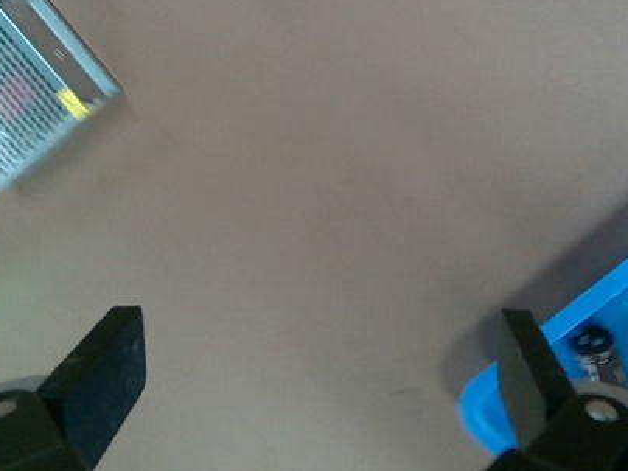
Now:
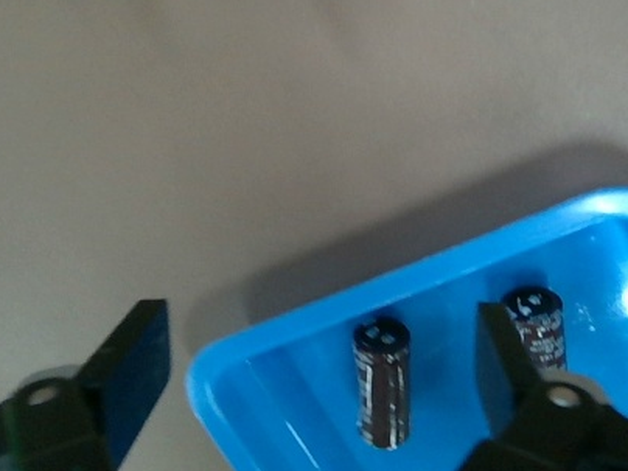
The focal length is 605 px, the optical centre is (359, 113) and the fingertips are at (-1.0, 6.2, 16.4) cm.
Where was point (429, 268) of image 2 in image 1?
[611, 281]
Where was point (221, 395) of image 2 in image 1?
[492, 419]
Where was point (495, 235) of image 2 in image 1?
out of view
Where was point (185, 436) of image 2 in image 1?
[472, 463]
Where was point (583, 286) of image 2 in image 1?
out of view
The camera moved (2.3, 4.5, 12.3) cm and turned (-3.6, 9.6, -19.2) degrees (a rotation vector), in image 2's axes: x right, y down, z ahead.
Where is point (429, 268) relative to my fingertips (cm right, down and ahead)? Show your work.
In image 1: (611, 281)
Lens distortion: small, but the parallax is too slight for a reliable depth
Estimated depth ≈ 27.5 cm
Right of the camera = (x - centre x) · depth / focal length = (429 - 359) · 27.5 / 605 = 3.2 cm
Down from the camera = (y - centre y) · depth / focal length = (268 - 113) · 27.5 / 605 = 7.0 cm
Offset = (right, down, depth) - fingertips = (3.2, 7.0, 27.5) - (-1.0, 6.2, 16.4) = (4.2, 0.8, 11.1) cm
Between the fingers? no
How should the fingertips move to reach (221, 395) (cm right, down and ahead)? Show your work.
In image 1: (492, 419)
Lens distortion: small
With the camera's turn undone = (492, 419) rotated by (3.6, -9.6, 19.2) degrees = (291, 380)
Parallax in x = 291 - 221 = 70 px
Pixels from centre = 291 - 359 = -68 px
Depth = (focal length · move right - pixels from centre · move ahead) / parallax = (605 · 2.3 - (-68) · 12.3) / 70 = (1391.5 - (-836.4)) / 70 = 2227.9 / 70 = 31.8 cm
Right of the camera = (x - centre x) · depth / focal length = (221 - 359) · 31.8 / 605 = -7.3 cm
Down from the camera = (y - centre y) · depth / focal length = (395 - 113) · 31.8 / 605 = 14.8 cm
Offset = (right, down, depth) - fingertips = (-7.3, 14.8, 31.8) - (-1.0, 6.2, 16.4) = (-6.3, 8.6, 15.4) cm
Between the fingers? no
